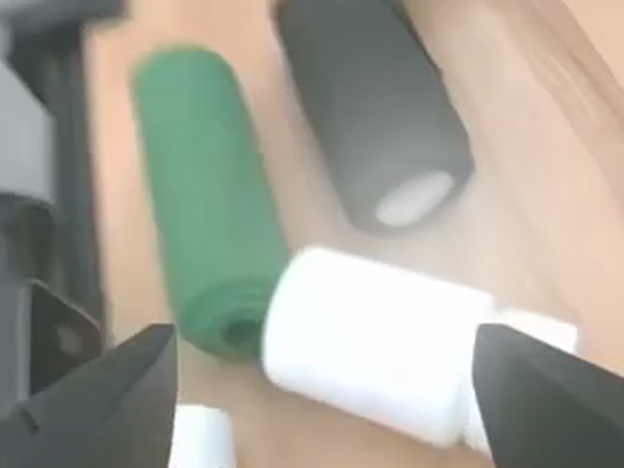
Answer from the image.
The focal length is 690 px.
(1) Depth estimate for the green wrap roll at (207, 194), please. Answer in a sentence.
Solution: The green wrap roll at (207, 194) is at a depth of 193mm.
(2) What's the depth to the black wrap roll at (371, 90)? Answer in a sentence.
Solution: Relative to the camera, the black wrap roll at (371, 90) sits at a depth of 202mm.
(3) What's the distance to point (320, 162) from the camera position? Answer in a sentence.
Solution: By my estimate, point (320, 162) is 229mm from the camera.
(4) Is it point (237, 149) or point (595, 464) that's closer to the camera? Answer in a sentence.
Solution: Between point (595, 464) and point (237, 149), the nearer to the camera turns out to be point (595, 464).
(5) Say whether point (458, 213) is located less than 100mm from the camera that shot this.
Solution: no
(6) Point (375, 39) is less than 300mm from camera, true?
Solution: yes
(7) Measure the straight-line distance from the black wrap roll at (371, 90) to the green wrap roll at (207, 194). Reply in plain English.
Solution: Straight-line distance, the black wrap roll at (371, 90) to the green wrap roll at (207, 194): 56mm.
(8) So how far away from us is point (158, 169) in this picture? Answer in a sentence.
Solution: Point (158, 169) sits 201mm from the camera.
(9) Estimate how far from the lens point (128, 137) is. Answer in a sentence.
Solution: The range from the camera to point (128, 137) is 251mm.
